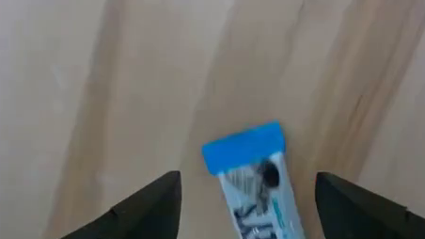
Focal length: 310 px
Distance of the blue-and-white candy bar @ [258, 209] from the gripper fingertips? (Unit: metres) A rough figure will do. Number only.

0.02

